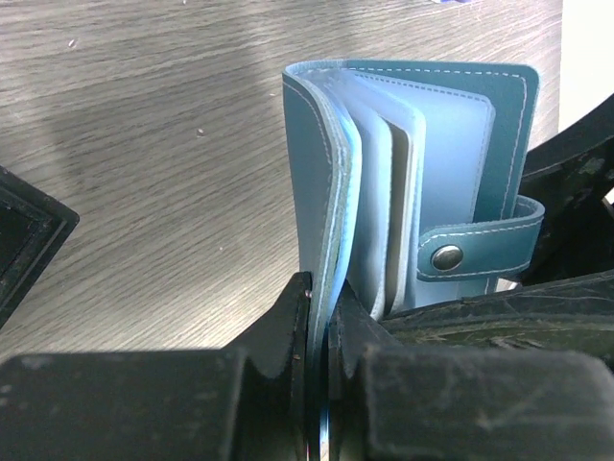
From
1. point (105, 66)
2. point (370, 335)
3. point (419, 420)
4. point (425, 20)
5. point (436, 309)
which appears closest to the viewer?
point (419, 420)

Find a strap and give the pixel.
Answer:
(488, 240)

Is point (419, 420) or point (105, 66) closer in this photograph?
point (419, 420)

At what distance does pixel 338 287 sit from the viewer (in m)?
0.098

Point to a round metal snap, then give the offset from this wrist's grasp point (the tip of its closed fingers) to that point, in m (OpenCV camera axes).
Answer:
(446,256), offset (0.039, -0.011, -0.025)

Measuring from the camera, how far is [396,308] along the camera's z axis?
11.9 centimetres

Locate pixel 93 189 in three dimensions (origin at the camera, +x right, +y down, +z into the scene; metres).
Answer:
(-0.076, -0.015, 0.150)

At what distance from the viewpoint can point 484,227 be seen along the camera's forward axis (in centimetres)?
12.3

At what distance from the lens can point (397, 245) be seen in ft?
0.360

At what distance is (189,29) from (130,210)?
0.250 feet

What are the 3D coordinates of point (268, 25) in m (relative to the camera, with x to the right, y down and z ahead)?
(-0.018, -0.096, 0.195)

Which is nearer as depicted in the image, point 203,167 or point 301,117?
point 301,117

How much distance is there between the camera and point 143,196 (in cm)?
16.4

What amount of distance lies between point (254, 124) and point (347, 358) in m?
0.147

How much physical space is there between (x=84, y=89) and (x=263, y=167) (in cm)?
8.4

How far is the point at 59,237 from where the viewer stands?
0.124 m

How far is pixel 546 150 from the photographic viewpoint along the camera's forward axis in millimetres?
150

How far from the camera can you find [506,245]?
125 mm

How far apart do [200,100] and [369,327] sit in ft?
0.415
